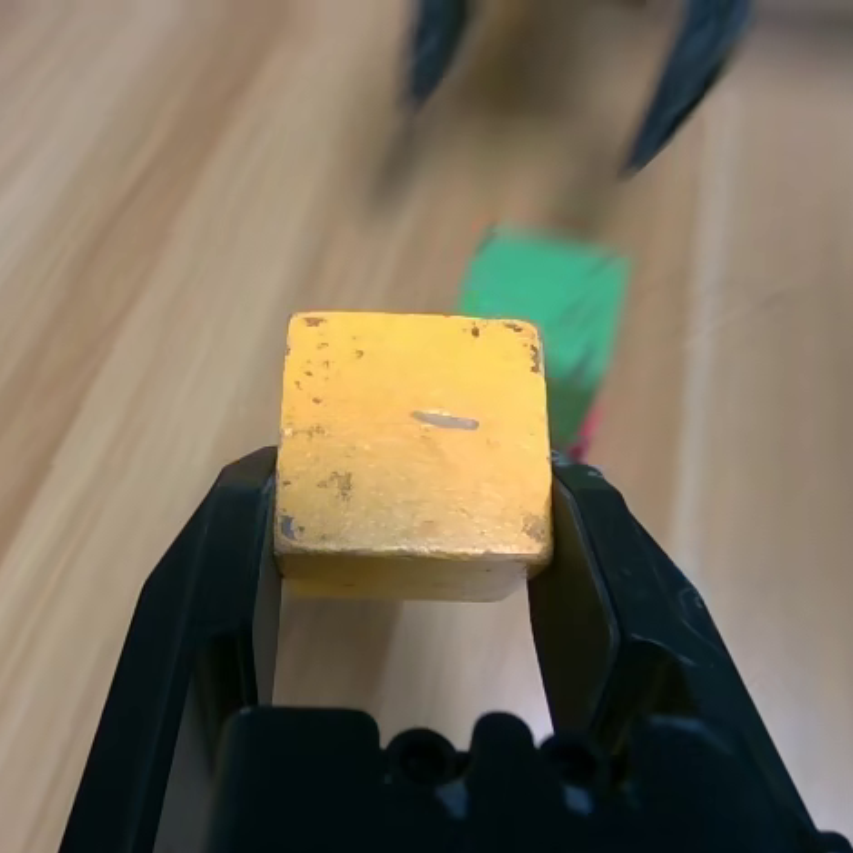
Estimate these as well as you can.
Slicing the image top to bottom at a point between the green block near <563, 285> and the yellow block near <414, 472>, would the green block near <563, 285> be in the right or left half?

Right.

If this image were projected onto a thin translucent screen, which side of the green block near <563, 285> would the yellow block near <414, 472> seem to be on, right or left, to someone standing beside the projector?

Left.

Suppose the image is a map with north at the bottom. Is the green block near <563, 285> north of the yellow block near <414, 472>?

No.

